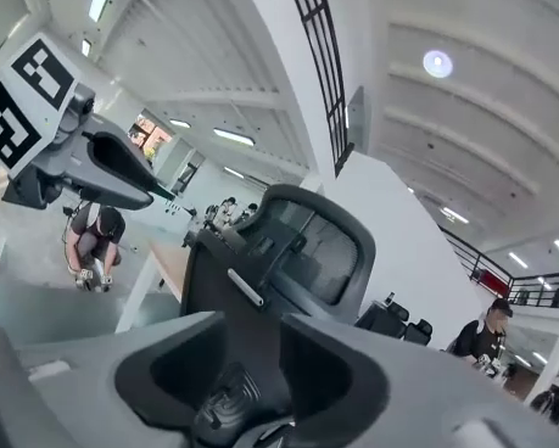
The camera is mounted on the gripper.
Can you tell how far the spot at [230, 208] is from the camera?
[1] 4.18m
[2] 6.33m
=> 1
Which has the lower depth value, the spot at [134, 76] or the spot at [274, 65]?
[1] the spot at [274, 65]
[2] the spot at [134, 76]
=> 1
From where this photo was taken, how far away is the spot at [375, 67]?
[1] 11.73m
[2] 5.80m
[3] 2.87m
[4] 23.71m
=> 3
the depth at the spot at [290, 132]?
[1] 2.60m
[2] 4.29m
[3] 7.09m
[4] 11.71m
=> 1
